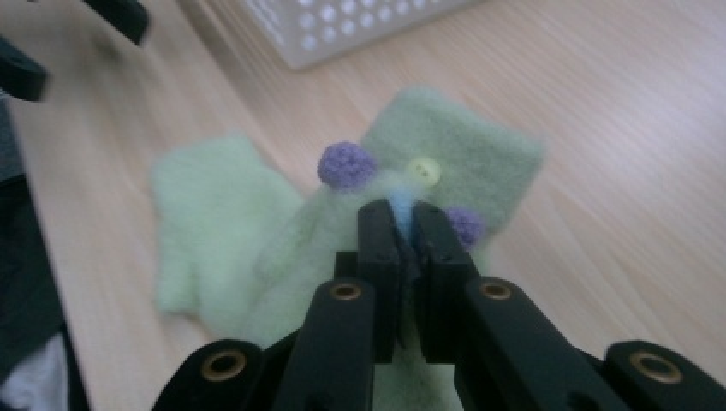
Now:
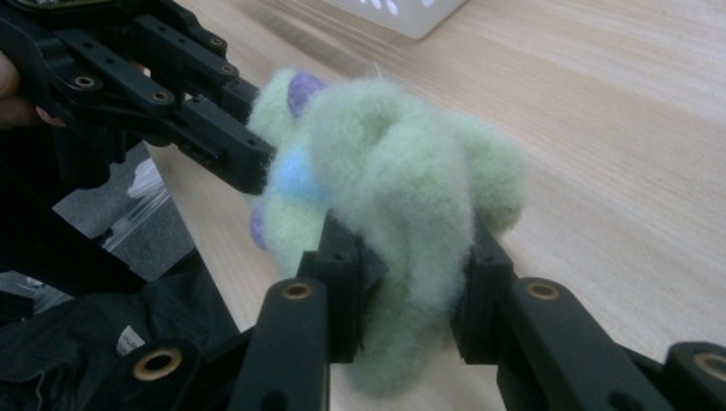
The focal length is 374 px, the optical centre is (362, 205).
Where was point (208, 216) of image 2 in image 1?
[51, 158]
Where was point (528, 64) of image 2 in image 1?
[361, 125]
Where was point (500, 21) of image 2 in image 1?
[358, 83]
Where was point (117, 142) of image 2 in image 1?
moved
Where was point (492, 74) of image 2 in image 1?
[335, 123]
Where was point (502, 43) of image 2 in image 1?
[351, 101]
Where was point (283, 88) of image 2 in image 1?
moved
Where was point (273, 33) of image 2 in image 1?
[175, 1]
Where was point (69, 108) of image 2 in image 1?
moved
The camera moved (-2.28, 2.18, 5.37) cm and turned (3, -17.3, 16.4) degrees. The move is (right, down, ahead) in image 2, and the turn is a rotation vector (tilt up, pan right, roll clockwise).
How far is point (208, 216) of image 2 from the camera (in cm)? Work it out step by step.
Match in image 1: (51, 158)
Lens distortion: small
With the camera's turn undone = (51, 158) rotated by (-3, 17.3, -16.4) degrees = (208, 244)
Parallax in y = 244 − 216 = 28 px
Pixels from centre = 244 − 205 = 39 px
Depth = (focal length × move down − pixels from centre × move ahead) / parallax = (374 × 2.18 − 39 × 5.37) / 28 = (815.32 − 209.43) / 28 = 605.89 / 28 = 21.6 cm
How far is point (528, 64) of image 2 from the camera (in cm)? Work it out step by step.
Match in image 1: (361, 125)
Lens distortion: small
With the camera's turn undone = (361, 125) rotated by (-3, 17.3, -16.4) degrees = (454, 130)
Parallax in x = 454 − 528 = -74 px
Pixels from centre = 454 − 362 = 92 px
Depth = (focal length × move right − pixels from centre × move ahead) / parallax = (374 × (-2.28) − 92 × 5.37) / (-74) = (-852.72 − 494.04) / (-74) = -1346.76 / (-74) = 18.2 cm
